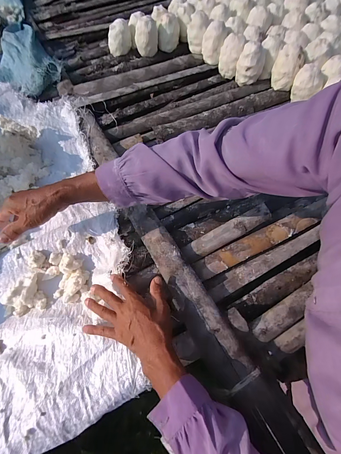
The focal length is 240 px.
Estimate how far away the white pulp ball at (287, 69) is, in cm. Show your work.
Opposite edges: (297, 44), (277, 90)
True span ≈ 15.0 cm
Apparent span = √((297 − 277)² + (90 − 44)²) = 50 px
Depth = focal length × true span / apparent span = 240 × 15.0 / 50 = 72.0 cm
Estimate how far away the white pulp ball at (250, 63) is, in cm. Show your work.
Opposite edges: (256, 41), (241, 86)
True span ≈ 14.3 cm
Apparent span = √((256 − 241)² + (86 − 41)²) = 47 px
Depth = focal length × true span / apparent span = 240 × 14.3 / 47 = 73.0 cm
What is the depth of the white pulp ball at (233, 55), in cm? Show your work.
Opposite edges: (238, 33), (224, 78)
True span ≈ 15.0 cm
Apparent span = √((238 − 224)² + (78 − 33)²) = 47 px
Depth = focal length × true span / apparent span = 240 × 15.0 / 47 = 76.6 cm
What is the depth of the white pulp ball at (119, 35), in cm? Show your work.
Opposite edges: (117, 18), (121, 56)
True span ≈ 13.0 cm
Apparent span = √((121 − 117)² + (56 − 18)²) = 38 px
Depth = focal length × true span / apparent span = 240 × 13.0 / 38 = 82.1 cm
